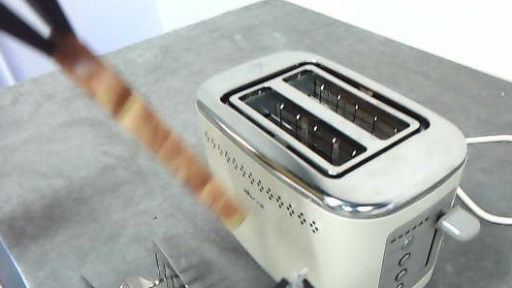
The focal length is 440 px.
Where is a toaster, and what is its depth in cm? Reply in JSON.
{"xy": [342, 170], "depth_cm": 32.8}
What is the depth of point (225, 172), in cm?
42.4
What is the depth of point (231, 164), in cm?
40.2
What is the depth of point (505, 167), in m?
0.604
